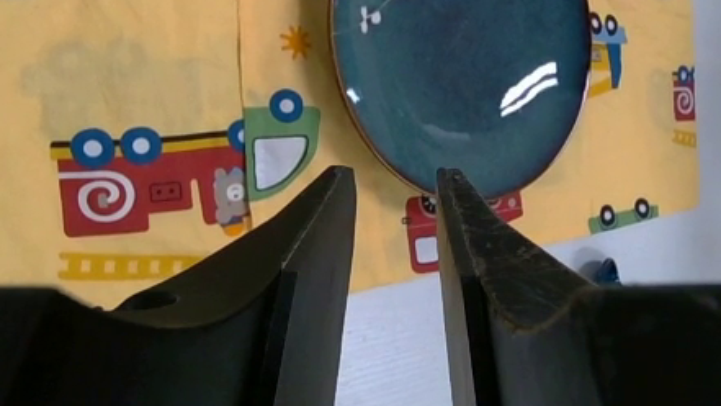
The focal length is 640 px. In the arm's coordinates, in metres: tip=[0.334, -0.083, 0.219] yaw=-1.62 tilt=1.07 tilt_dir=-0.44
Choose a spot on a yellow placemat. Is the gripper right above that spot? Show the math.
Yellow placemat: pixel (103, 35)
Spot straight below the gripper: (168, 163)
Gap right in the picture ≈ -0.032 m
Gap up in the picture ≈ 0.060 m
Picture right, in the arm's axes = (cos(yaw), sin(yaw)) = (cos(-1.62), sin(-1.62)) = (-0.049, -0.999)
Picture up, in the arm's axes = (-sin(yaw), cos(yaw)) = (0.999, -0.049)
Move = gap right * picture right + gap up * picture up = -0.032 * (-0.049, -0.999) + 0.060 * (0.999, -0.049) = (0.062, 0.029) m
New position = tip + move = (0.334, -0.083) + (0.062, 0.029) = (0.396, -0.054) m
Distance to move = sqrt(0.062^2 + 0.029^2) = 0.068 m
Lined up (within 0.02 m)? 0.068 >= 0.02, so no
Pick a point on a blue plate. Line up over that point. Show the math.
Blue plate: pixel (461, 35)
Spot straight below the gripper: (168, 163)
Gap right in the picture ≈ 0.181 m
Gap up in the picture ≈ 0.080 m
Picture right, in the arm's axes = (cos(yaw), sin(yaw)) = (cos(-1.62), sin(-1.62)) = (-0.049, -0.999)
Picture up, in the arm's axes = (-sin(yaw), cos(yaw)) = (0.999, -0.049)
Move = gap right * picture right + gap up * picture up = 0.181 * (-0.049, -0.999) + 0.080 * (0.999, -0.049) = (0.071, -0.185) m
New position = tip + move = (0.334, -0.083) + (0.071, -0.185) = (0.405, -0.268) m
Distance to move = sqrt(0.071^2 + (-0.185)^2) = 0.198 m
Lined up before the move (within 0.02 m)? 0.198 >= 0.02, so no
